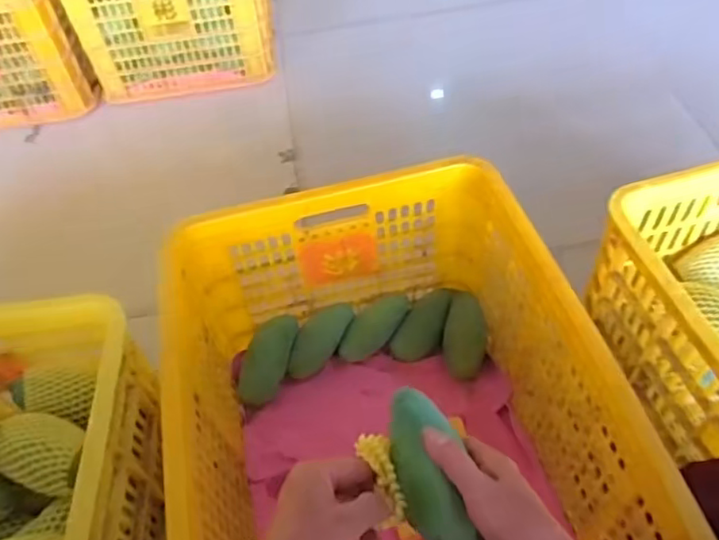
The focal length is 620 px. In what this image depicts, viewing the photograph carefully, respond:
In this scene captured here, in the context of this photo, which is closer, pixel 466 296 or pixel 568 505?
pixel 568 505

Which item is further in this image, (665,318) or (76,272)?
(76,272)

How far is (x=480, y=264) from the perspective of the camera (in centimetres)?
87.6

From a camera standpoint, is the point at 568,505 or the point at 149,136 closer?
the point at 568,505

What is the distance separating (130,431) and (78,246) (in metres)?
0.927

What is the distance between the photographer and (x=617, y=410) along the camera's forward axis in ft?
1.840

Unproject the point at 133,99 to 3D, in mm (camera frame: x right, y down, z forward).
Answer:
(-512, -386, 1408)

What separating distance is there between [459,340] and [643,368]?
0.796 ft

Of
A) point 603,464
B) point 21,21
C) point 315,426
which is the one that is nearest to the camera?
point 603,464

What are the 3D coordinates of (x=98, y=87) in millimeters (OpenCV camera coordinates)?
(-587, -410, 1398)

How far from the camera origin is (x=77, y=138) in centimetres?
141.1

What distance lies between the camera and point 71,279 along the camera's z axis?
146.7 cm

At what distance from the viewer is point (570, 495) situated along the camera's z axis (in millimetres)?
710

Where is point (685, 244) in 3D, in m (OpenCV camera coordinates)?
(0.425, -0.033, 0.810)

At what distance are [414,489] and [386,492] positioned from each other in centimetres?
2.3

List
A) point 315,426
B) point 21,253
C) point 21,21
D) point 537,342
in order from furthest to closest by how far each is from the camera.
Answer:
point 21,253 > point 21,21 > point 315,426 > point 537,342

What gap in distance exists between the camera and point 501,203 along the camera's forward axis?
2.333 ft

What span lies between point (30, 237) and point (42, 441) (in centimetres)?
89.3

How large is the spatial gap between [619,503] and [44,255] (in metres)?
1.298

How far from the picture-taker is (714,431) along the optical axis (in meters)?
0.620

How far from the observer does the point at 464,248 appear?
874 mm

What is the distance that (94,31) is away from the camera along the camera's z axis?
4.196ft

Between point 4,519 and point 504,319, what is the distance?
2.043 feet
